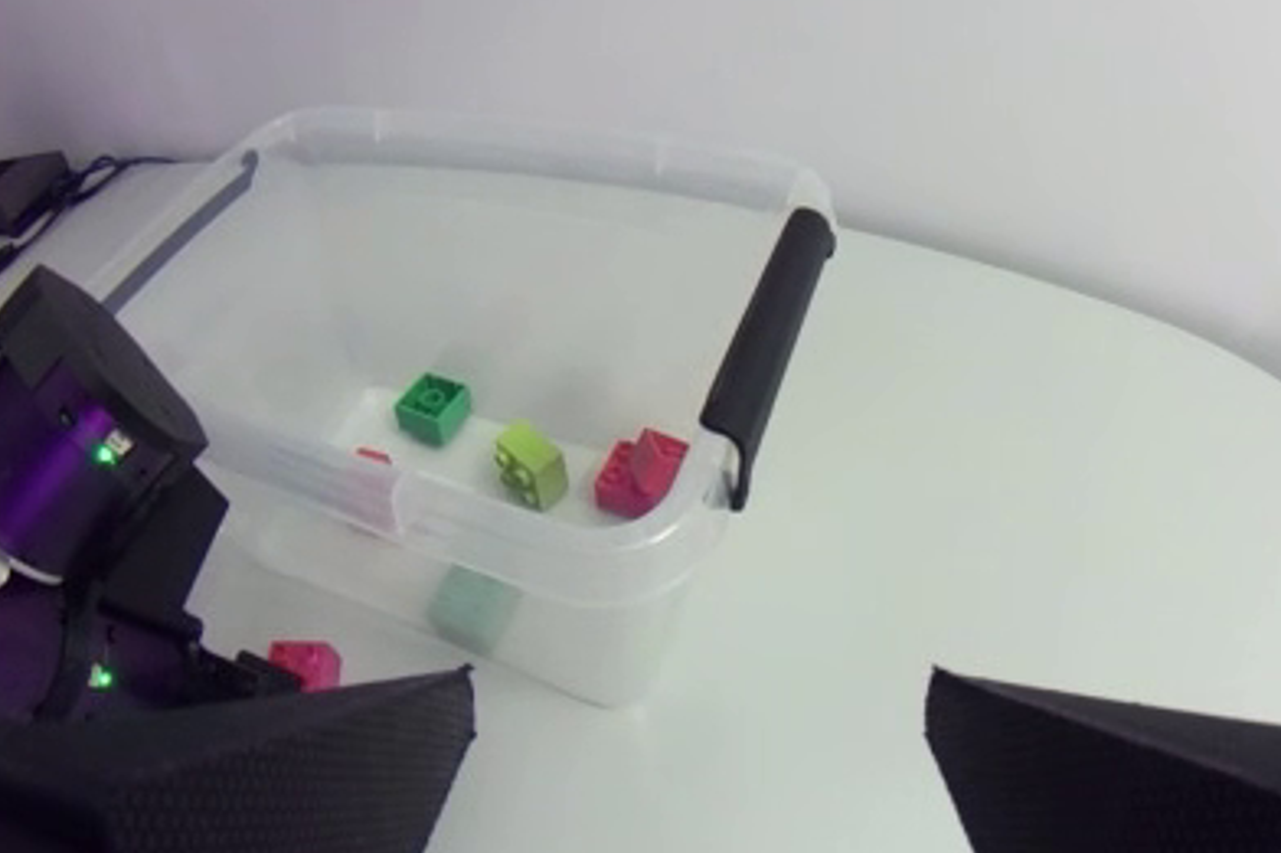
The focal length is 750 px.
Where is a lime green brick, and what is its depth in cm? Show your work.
Location: (524, 455)
Endpoints: (501, 437), (561, 497)
Size in pixels = sqrt((561 - 501)^2 + (497 - 437)^2) = 85 px
Actual size: about 4.3 cm
Depth = focal length * actual size / size in pixels = 750 * 4.3 / 85 = 37.9 cm
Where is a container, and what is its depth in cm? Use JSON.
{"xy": [566, 269], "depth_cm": 30.6}
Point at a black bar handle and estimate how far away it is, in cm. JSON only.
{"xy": [756, 357], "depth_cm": 19.9}
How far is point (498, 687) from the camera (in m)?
0.321
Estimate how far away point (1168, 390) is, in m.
0.462
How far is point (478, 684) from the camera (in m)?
0.321
